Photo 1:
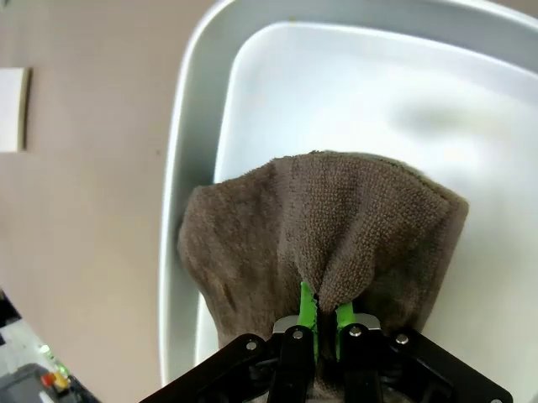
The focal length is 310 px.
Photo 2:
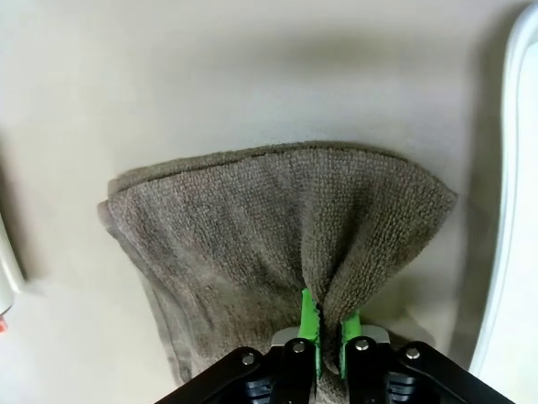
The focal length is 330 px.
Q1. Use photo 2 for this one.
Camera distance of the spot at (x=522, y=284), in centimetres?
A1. around 13.2 centimetres

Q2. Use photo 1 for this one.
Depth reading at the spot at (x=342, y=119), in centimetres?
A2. around 14.1 centimetres

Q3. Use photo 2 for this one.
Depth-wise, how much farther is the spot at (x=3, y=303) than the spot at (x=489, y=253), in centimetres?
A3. around 2.8 centimetres

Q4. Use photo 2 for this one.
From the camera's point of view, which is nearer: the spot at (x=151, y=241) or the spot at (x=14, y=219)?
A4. the spot at (x=151, y=241)

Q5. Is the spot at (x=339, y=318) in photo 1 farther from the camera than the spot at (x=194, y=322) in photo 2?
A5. no

